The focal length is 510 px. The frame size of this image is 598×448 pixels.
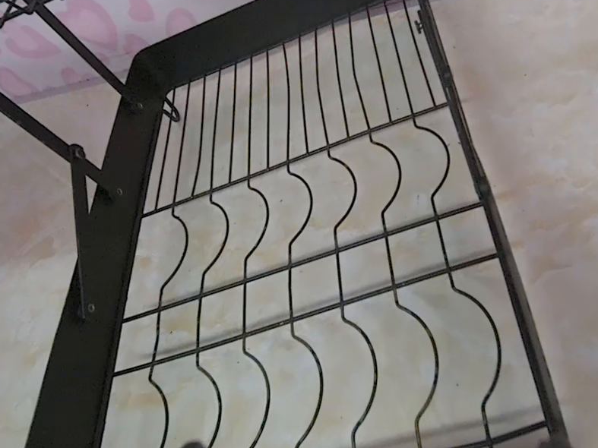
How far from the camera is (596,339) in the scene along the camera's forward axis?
10.55 inches

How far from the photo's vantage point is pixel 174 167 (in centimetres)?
47.5

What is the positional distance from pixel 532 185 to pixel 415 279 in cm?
10.3

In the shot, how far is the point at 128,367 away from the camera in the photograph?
38.2 cm

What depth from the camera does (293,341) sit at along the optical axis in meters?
0.34

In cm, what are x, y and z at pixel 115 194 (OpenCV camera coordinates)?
(-14.0, -2.4, 42.5)

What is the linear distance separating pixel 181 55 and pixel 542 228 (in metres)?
0.37

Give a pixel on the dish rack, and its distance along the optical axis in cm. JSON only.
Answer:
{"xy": [312, 274], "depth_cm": 35.4}

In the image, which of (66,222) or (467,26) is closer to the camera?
(467,26)

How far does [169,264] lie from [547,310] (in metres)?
0.27

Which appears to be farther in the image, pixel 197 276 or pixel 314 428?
pixel 197 276

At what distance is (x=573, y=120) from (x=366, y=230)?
0.17 m

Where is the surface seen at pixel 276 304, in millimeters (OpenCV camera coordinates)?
(-12, 50, 357)

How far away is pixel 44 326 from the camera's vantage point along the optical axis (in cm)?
47.9

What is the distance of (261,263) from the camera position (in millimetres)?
378

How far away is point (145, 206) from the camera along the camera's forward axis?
46.1cm

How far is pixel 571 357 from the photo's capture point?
0.27 meters

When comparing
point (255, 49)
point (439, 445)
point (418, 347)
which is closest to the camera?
point (439, 445)
